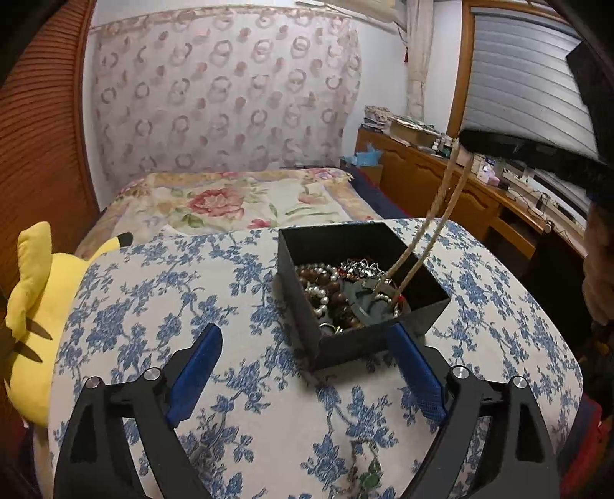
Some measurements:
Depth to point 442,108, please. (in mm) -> 1469mm
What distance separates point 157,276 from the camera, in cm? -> 23.8cm
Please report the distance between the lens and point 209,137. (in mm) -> 1616mm
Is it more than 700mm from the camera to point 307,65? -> yes
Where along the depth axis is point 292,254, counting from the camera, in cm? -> 25.3cm
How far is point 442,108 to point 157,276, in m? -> 2.262m
